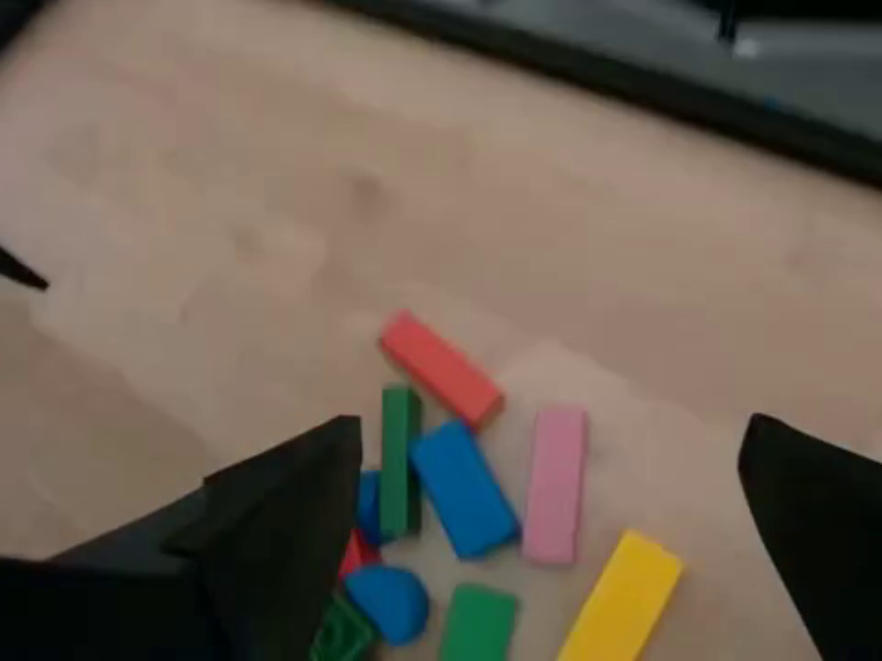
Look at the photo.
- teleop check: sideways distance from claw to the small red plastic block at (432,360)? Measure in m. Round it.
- left by 0.05 m
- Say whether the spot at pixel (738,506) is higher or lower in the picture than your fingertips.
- lower
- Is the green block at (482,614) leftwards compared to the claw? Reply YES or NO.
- YES
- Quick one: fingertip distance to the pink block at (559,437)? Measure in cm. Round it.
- approximately 19 cm
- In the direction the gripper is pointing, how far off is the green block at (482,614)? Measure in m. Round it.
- approximately 0.11 m
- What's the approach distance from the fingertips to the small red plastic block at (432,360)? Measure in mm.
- approximately 196 mm
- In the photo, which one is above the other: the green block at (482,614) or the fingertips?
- the fingertips
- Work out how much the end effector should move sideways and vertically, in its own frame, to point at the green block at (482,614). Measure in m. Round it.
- left by 0.02 m, down by 0.16 m
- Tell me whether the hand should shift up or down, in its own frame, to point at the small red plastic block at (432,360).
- down
